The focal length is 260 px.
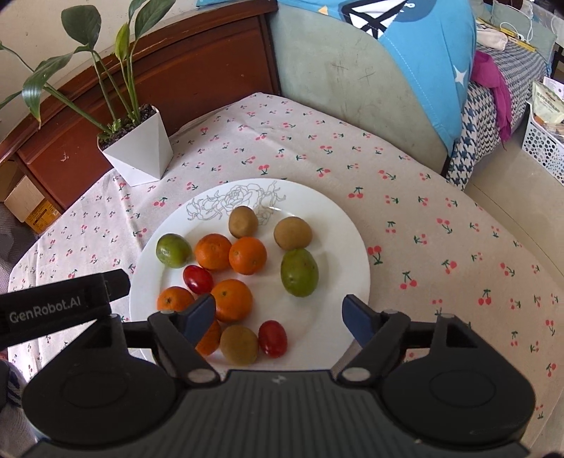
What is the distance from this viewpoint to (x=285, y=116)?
1.135 ft

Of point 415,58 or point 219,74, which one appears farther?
point 219,74

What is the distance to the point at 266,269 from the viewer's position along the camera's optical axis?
0.209m

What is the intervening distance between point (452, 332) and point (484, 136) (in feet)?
1.782

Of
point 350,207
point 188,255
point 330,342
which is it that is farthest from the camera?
point 350,207

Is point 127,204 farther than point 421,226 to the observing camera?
Yes

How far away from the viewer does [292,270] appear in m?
0.179

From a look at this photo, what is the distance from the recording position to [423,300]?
0.175 metres

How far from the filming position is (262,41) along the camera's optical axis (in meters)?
0.350

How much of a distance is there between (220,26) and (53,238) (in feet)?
1.356

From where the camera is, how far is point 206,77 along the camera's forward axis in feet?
1.135

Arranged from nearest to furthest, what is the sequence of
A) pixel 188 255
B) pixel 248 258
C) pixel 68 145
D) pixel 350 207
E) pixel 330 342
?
pixel 330 342 → pixel 248 258 → pixel 188 255 → pixel 350 207 → pixel 68 145

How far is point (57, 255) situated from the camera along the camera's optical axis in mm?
275

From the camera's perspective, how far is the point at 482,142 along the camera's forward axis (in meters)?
0.403

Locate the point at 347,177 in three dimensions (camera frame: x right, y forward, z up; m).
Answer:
(0.070, 0.255, 0.060)

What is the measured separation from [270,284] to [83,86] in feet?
1.109

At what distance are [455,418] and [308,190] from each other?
0.217m

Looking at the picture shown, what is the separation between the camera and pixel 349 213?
0.756 ft

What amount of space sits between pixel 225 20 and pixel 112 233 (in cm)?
33.5

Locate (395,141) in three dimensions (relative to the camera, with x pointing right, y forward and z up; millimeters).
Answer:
(156, 308, 127)

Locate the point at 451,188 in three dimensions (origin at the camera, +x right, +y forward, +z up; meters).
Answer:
(0.178, 0.224, 0.050)

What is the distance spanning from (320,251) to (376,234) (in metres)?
0.053

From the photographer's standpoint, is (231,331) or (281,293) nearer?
(231,331)
